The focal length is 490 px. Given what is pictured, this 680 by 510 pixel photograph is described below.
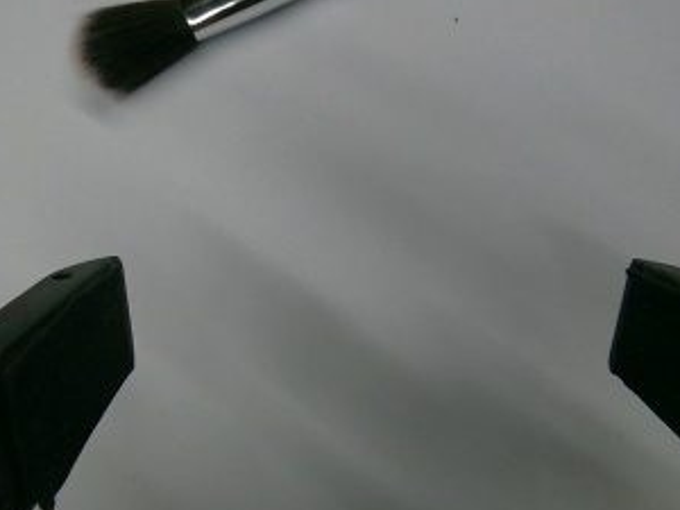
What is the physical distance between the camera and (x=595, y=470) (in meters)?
0.122

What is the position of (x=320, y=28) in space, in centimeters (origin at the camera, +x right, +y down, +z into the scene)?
(-0.6, -6.9, 14.9)

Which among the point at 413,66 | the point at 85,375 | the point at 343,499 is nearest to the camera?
the point at 85,375

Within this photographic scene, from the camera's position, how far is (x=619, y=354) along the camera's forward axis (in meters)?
0.086

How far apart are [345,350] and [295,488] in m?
0.037

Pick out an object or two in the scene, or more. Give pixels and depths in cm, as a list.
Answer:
- bristles (134,39): 13.6 cm

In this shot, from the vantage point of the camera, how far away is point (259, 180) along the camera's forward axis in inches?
5.57

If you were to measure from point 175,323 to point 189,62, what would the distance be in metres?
0.080

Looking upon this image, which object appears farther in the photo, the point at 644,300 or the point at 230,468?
the point at 230,468

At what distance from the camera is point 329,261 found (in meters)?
0.136

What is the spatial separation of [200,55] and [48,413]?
0.389 feet

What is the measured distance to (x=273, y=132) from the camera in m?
0.144

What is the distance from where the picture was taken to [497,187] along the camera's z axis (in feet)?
0.449

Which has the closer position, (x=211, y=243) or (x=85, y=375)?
(x=85, y=375)

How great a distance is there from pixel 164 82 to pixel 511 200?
108 mm

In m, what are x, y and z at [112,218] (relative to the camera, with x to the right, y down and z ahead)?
(-0.067, -0.011, 0.142)

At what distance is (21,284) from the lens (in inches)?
5.50

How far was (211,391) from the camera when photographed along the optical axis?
0.430ft
